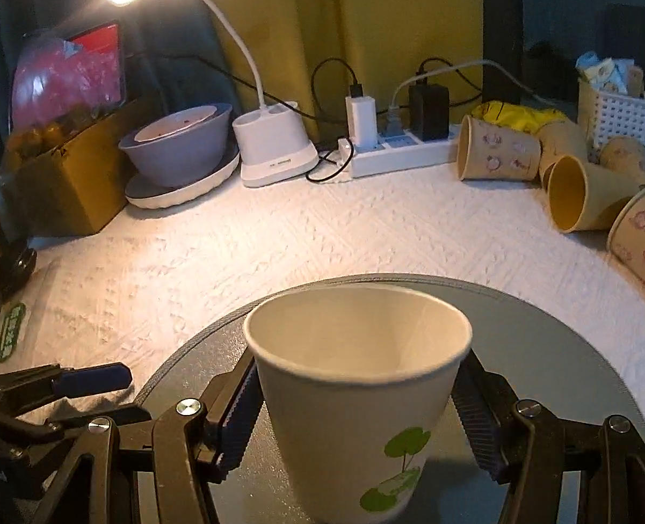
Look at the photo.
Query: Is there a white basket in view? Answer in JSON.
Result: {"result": true}
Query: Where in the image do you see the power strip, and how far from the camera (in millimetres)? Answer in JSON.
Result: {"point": [395, 151], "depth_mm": 348}
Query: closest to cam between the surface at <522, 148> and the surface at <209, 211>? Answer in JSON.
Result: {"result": "surface at <522, 148>"}
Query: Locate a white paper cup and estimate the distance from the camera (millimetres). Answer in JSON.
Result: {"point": [357, 414], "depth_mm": 75}
